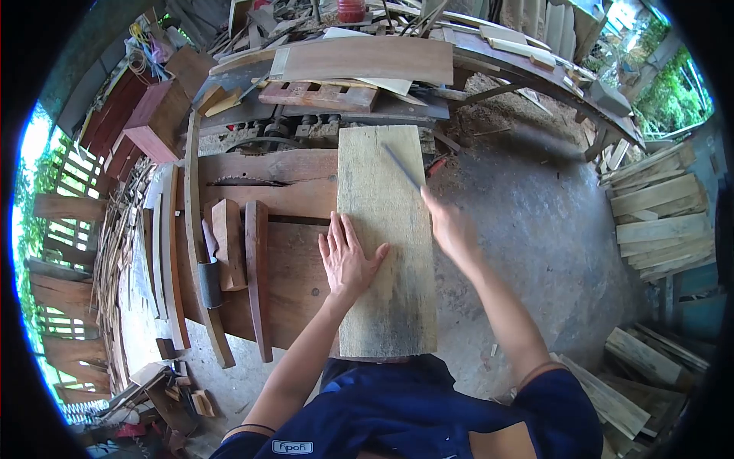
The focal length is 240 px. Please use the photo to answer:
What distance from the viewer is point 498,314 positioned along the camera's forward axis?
1.054ft

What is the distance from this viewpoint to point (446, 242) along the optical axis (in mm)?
402

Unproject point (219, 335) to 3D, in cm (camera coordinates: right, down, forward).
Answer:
(-35.6, 23.9, 41.5)

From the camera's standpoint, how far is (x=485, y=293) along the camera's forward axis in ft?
1.131

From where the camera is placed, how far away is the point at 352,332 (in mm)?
429

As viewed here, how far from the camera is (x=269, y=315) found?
45.4cm

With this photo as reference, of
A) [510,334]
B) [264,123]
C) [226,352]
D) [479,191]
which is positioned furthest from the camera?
[479,191]

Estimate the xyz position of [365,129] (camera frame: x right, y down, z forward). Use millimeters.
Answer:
(-20, -246, 529)

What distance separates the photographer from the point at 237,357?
1185 mm

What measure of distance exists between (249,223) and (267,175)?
148 millimetres

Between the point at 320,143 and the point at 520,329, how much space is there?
70.2 centimetres

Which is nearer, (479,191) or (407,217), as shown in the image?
(407,217)

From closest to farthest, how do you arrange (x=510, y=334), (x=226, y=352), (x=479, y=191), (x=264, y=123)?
(x=510, y=334) < (x=226, y=352) < (x=264, y=123) < (x=479, y=191)

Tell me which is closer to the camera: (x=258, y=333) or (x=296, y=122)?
(x=258, y=333)

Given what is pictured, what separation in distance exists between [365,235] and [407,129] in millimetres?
276

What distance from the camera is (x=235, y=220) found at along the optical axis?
1.566ft

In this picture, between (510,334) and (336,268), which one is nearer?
(510,334)

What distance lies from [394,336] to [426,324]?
0.067 m

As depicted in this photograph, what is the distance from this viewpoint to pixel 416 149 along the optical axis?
510mm

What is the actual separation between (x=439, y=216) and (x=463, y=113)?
142.3 centimetres

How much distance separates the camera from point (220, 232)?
0.444m

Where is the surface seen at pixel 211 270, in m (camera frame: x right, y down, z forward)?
(-0.338, 0.080, 0.400)

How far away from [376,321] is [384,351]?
6.5cm
